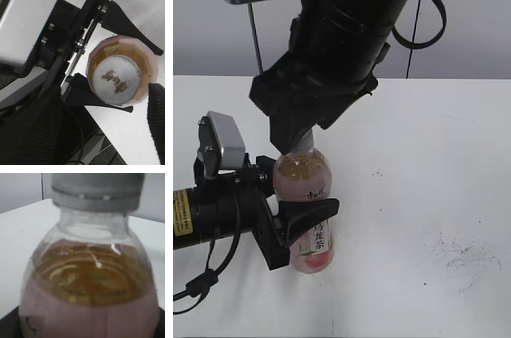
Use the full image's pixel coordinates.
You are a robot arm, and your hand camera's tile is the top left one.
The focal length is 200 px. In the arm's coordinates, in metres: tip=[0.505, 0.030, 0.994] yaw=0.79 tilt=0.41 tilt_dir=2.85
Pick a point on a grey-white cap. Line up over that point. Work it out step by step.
Grey-white cap: at (116, 79)
Going straight down, the gripper lands at: (106, 98)
Error right in the image ~ 0.006 m
Error up in the image ~ 0.011 m
Image right, in the arm's axes = (cos(yaw), sin(yaw)) = (cos(0.79), sin(0.79)) = (0.704, 0.710)
Image up, in the arm's axes = (-sin(yaw), cos(yaw)) = (-0.710, 0.704)
Move = error right * image right + error up * image up = 0.006 * (0.704, 0.710) + 0.011 * (-0.710, 0.704) = (-0.004, 0.012) m
Target = tip + move = (0.505, 0.030) + (-0.004, 0.012) = (0.501, 0.042) m
Distance to move = sqrt((-0.004)**2 + 0.012**2) = 0.013 m
Lined up already (within 0.02 m)? 0.013 < 0.02, so yes
